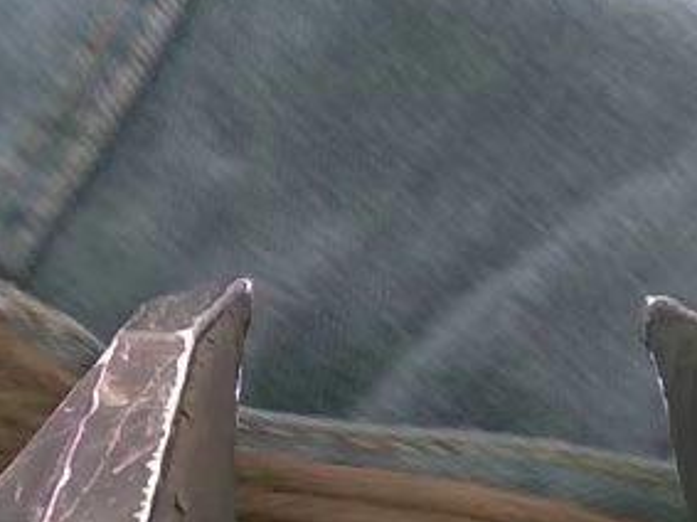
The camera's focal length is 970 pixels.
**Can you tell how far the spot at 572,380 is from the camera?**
11.6 centimeters

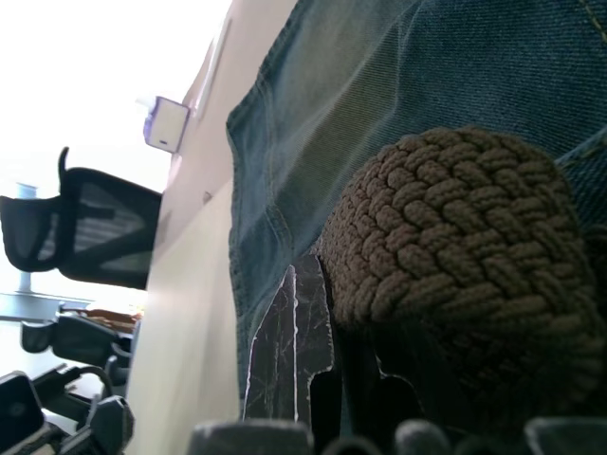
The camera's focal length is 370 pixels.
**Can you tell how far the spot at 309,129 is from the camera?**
22.4 centimeters

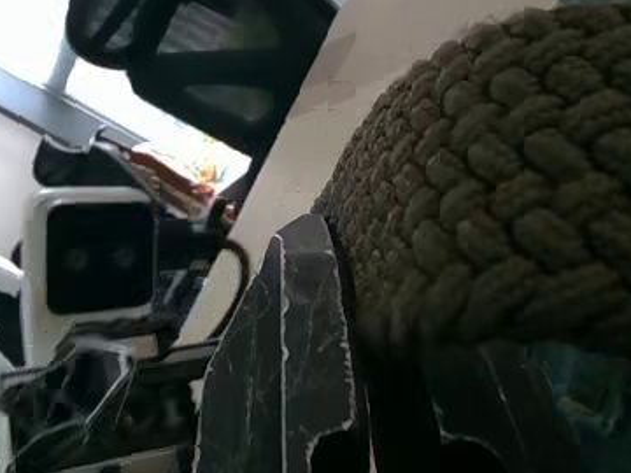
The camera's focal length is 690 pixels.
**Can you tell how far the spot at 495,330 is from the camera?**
5.9 centimeters

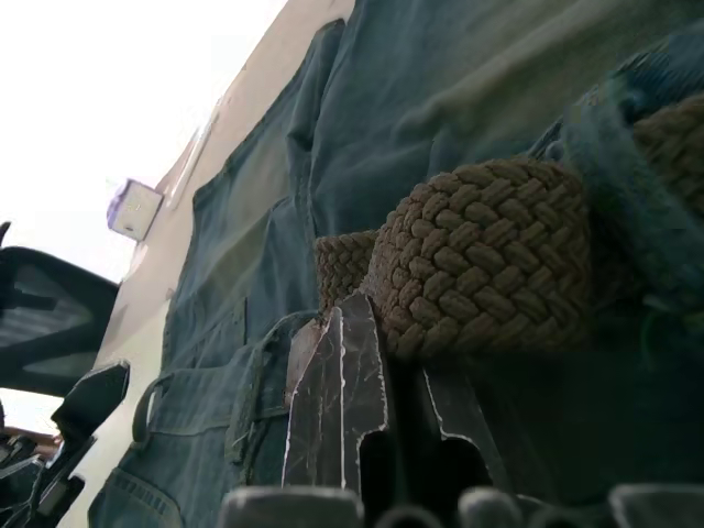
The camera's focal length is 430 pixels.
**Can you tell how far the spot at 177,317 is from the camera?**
40.2 centimeters

